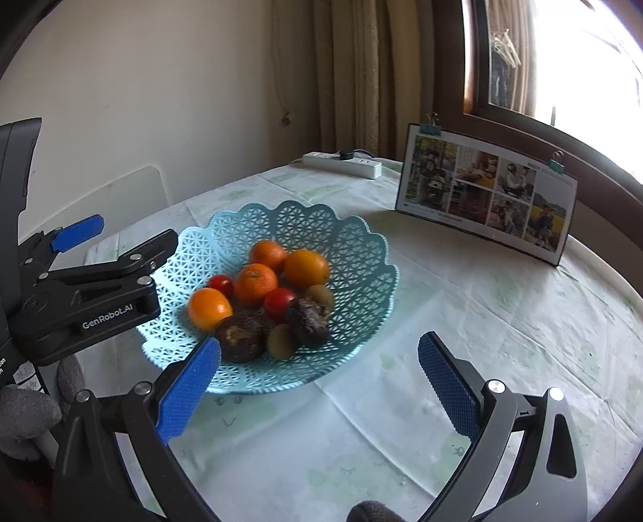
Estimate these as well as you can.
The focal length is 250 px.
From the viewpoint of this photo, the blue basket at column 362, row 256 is 22 cm away.
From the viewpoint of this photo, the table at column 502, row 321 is 19 cm away.
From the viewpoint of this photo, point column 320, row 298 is 20 cm away.
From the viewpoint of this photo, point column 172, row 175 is 64 cm away.
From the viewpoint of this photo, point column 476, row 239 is 31 cm away.
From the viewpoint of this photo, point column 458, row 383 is 7 cm away.
